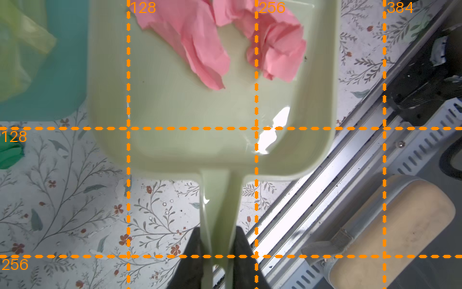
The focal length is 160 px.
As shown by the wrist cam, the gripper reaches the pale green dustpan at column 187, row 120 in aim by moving up.
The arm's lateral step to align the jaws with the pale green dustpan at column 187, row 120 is 1.7 cm left.
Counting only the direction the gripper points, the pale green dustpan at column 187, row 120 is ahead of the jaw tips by 3.1 cm.
